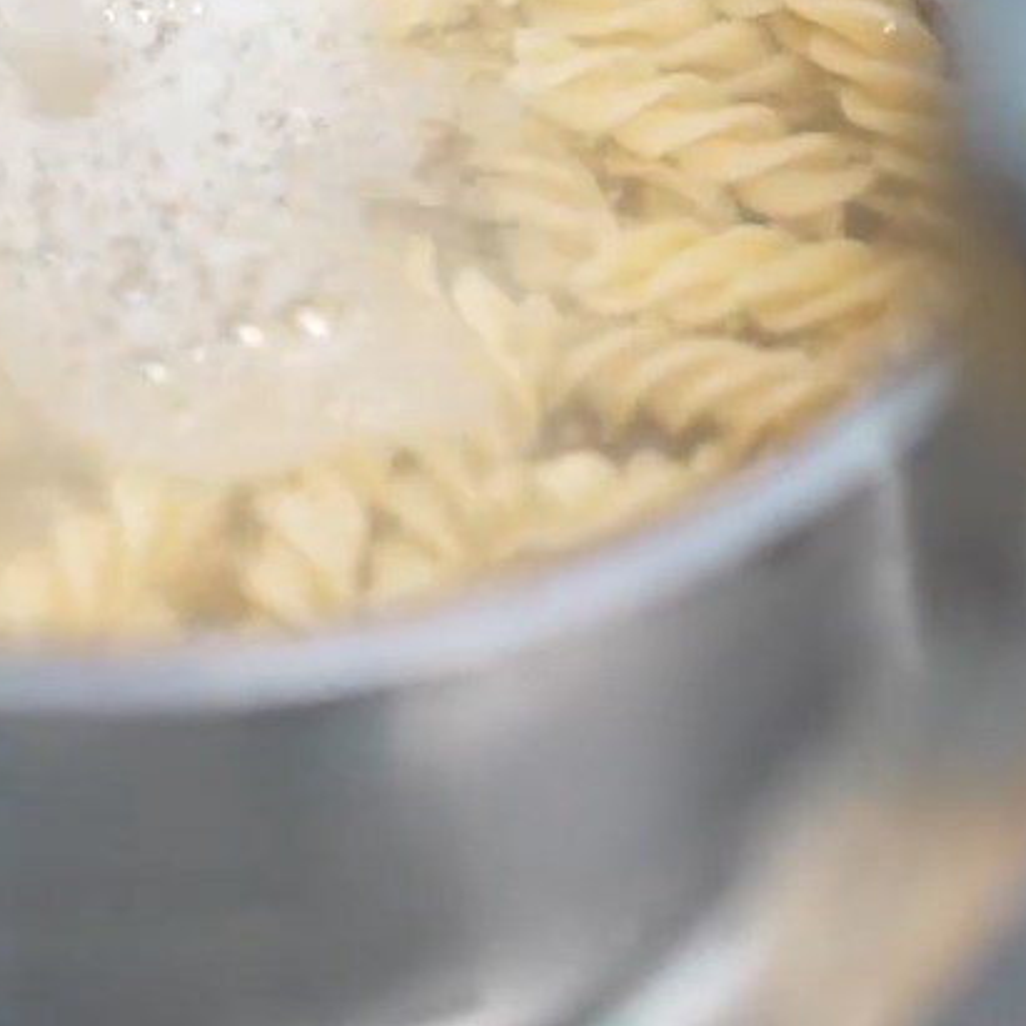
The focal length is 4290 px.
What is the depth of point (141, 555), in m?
0.375
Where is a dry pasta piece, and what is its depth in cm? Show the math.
Location: (690, 128)
Edge pixels: (515, 58), (862, 193)
Apparent span = sqrt((862 - 515)**2 + (193 - 58)**2) = 372 px
Real span ~ 3.5 cm
Depth = focal length * real span / apparent span = 4290 * 3.5 / 372 = 40.4 cm
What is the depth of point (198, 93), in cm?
41.4
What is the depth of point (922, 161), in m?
0.400
